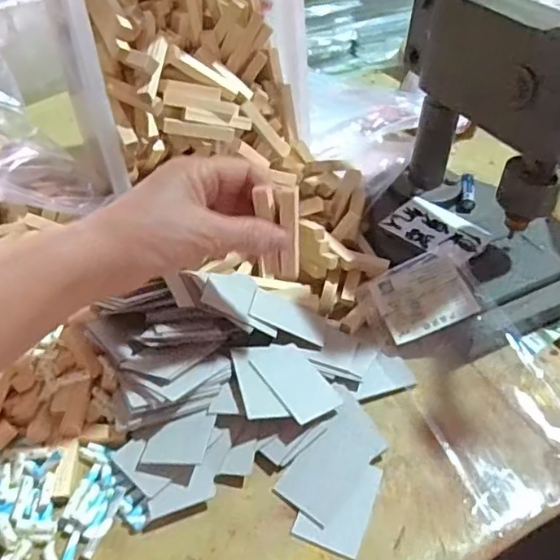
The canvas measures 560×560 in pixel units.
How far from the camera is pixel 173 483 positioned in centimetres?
35.0

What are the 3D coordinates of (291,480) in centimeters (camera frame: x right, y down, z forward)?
(0.8, 12.8, 36.3)

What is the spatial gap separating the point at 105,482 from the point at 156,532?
45mm

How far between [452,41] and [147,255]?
30.0cm

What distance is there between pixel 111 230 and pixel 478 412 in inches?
11.02

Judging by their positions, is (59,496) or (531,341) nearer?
(59,496)

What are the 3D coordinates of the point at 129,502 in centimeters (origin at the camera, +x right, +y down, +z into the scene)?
(-9.1, 13.6, 34.7)

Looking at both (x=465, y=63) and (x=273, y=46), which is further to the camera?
(x=273, y=46)

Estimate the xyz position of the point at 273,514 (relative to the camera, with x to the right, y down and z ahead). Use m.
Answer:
(-0.004, 0.144, 0.350)

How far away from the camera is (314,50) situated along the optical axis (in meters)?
0.813

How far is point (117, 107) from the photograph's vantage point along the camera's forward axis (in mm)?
433

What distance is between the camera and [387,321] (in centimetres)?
43.9

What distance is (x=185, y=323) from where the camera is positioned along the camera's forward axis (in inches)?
15.87

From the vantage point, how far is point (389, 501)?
1.171ft

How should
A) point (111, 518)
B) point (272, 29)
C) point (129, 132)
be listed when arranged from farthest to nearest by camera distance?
point (272, 29) > point (129, 132) > point (111, 518)

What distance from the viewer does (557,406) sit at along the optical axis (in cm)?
40.7

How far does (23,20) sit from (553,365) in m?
0.672

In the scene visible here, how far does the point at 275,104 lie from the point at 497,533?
1.290ft

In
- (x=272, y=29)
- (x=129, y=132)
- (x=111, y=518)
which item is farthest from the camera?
(x=272, y=29)

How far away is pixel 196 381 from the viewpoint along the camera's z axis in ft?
1.241

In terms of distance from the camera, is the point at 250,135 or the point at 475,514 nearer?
the point at 475,514

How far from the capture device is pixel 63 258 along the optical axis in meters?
0.288

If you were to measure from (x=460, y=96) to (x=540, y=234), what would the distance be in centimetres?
14.2
